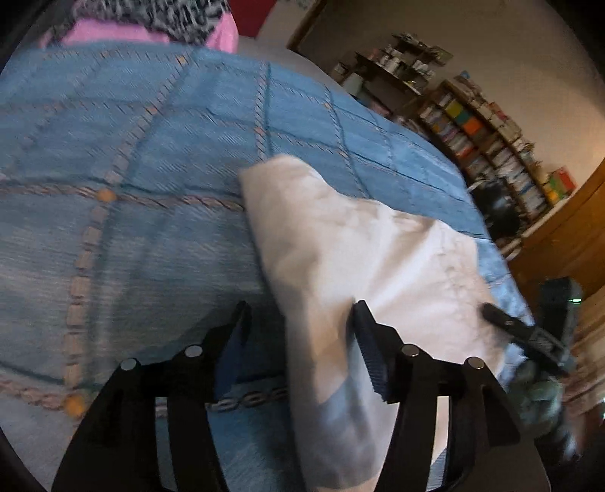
Is the camera closer to the point at (385, 176) than to the point at (226, 128)? Answer yes or no.
No
what is distance of the blue checked bedspread at (151, 151) to the camera
Reply in plain English.
Measured from the camera, the blue checked bedspread at (151, 151) is 0.141 metres away.
How far does the point at (281, 381) lie from the point of view of this shot? Reply in plain English.
The point at (281, 381) lies at roughly 0.107 metres from the camera.
how far between the blue checked bedspread at (151, 151) and the point at (340, 136)
Reply in plain English.
The distance from the blue checked bedspread at (151, 151) to the point at (340, 136) is 0.258 metres.
